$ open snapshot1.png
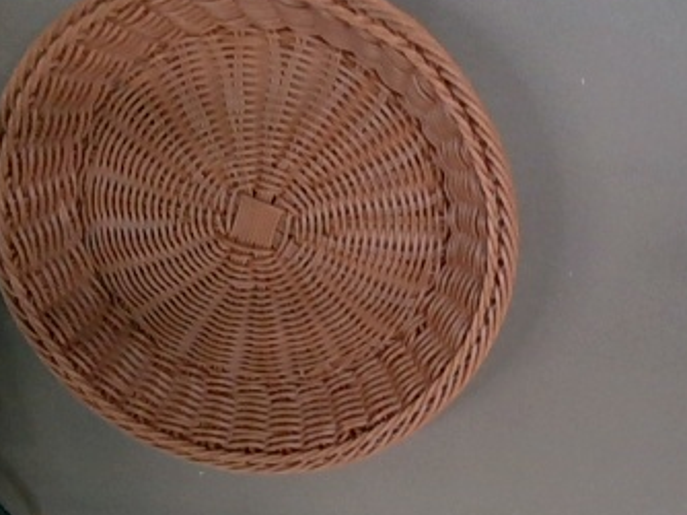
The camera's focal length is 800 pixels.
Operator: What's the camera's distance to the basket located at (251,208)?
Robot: The camera is 47.1 centimeters from the basket located at (251,208).
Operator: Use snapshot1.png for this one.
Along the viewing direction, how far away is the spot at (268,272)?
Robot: That's 48.5 centimeters.
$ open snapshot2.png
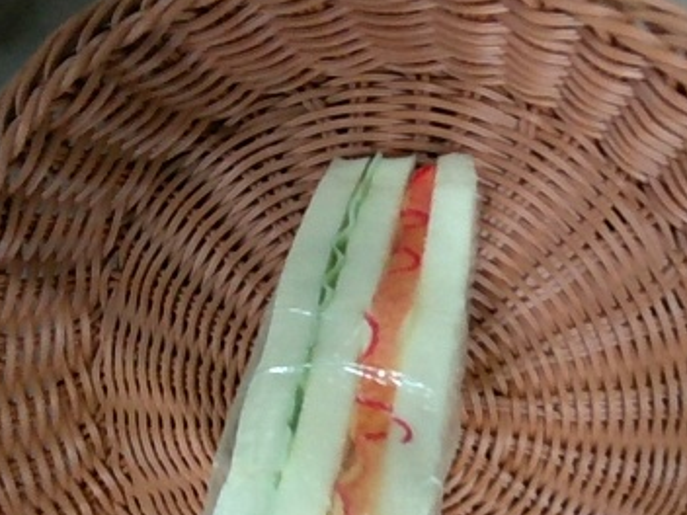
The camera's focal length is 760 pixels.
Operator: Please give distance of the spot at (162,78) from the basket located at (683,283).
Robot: That's roughly 17.1 centimeters.
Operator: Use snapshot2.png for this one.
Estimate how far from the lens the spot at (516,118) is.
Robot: Somewhere near 23.3 centimeters.
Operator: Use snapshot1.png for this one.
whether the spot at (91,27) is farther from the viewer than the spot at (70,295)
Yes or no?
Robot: No.
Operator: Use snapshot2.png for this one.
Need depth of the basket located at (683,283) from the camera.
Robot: The camera is 22.8 centimeters from the basket located at (683,283).
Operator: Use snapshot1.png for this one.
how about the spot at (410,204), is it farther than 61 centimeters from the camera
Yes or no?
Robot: No.
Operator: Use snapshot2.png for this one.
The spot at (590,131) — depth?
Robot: It's roughly 22.6 centimeters from the lens.
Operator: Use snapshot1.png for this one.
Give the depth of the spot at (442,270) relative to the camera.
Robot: Roughly 46.7 centimeters from the viewpoint.
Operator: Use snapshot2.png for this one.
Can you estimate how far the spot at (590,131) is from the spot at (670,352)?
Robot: The distance is about 7.5 centimeters.
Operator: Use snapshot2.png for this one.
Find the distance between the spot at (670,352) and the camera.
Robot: 23.2 centimeters.
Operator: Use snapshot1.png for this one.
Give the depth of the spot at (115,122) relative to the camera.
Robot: Estimated at 46.3 centimeters.
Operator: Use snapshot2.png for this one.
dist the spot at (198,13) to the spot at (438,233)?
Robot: Somewhere around 8.9 centimeters.
